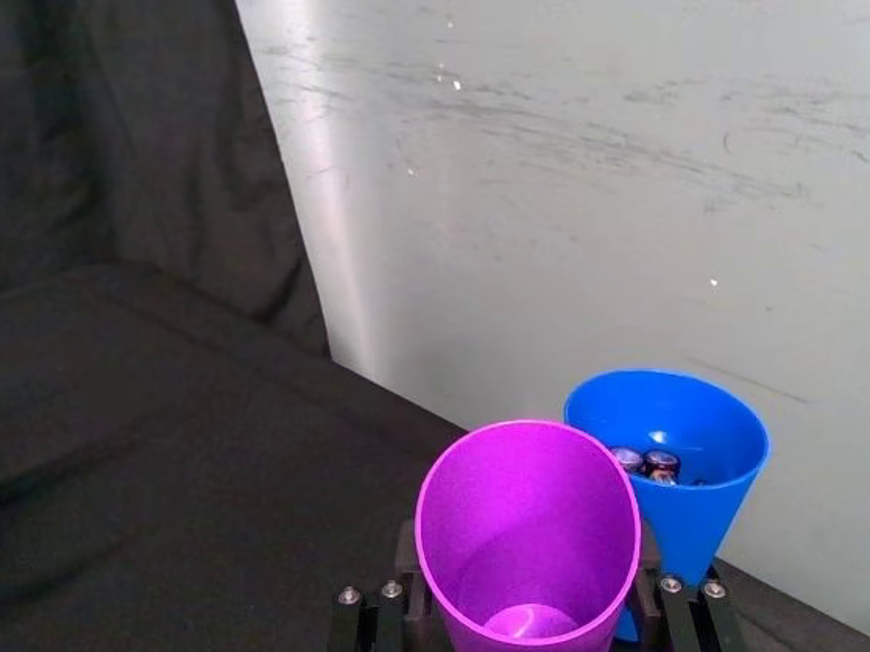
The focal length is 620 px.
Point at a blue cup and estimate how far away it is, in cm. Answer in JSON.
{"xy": [643, 409], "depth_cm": 23.0}
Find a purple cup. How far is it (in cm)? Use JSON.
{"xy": [529, 526], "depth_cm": 17.5}
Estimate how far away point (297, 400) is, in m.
0.498
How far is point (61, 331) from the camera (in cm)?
59.1
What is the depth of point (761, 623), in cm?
32.6
